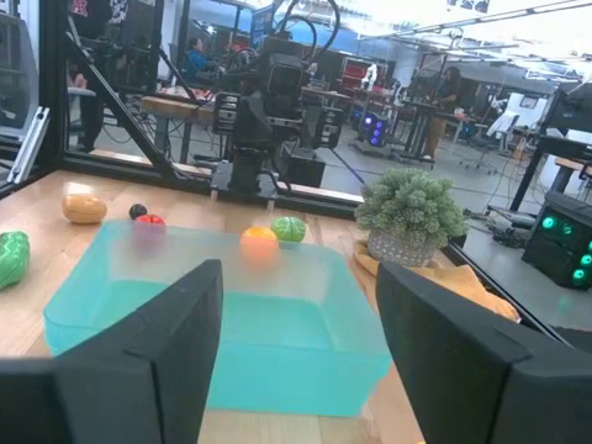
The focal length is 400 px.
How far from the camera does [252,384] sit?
0.287 metres

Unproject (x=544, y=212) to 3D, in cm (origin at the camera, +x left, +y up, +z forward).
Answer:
(-190.1, 7.2, 326.1)

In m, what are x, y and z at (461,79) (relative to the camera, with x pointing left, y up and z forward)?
(-1.766, 1.531, 4.459)

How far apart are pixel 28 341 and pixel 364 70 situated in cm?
458.7

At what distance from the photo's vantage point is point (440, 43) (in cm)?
440.8

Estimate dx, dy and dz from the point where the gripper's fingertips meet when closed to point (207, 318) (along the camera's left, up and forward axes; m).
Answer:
(0.020, -0.004, -0.021)

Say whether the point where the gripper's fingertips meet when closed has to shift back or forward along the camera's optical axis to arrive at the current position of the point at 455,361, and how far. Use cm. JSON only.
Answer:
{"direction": "back", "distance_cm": 3.6}

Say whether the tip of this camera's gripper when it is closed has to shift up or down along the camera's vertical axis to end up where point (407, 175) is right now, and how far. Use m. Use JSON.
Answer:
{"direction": "up", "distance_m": 0.082}

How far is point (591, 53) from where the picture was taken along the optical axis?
13.923 feet

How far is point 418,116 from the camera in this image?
454.2 centimetres

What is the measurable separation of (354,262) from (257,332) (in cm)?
24.9

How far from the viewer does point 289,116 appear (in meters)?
0.572

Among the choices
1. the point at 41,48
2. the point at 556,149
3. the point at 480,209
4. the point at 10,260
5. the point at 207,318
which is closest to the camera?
the point at 207,318

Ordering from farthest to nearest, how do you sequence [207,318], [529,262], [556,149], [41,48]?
[556,149] → [529,262] → [41,48] → [207,318]

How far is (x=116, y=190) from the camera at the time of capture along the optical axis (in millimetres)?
662

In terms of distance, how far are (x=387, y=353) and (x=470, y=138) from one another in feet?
15.625

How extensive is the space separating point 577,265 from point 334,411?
10.584 ft

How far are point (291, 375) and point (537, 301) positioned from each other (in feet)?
9.276

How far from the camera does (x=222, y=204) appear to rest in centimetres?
71.2

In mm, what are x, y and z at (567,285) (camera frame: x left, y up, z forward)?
(-1891, -444, 2980)

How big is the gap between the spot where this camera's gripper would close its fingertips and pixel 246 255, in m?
0.338

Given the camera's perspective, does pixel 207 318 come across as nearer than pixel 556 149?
Yes

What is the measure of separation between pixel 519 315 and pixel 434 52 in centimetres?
450.6

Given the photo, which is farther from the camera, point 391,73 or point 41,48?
point 391,73

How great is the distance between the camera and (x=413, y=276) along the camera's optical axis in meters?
0.095

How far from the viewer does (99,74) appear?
2.149 feet

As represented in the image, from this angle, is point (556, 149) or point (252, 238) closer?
point (252, 238)
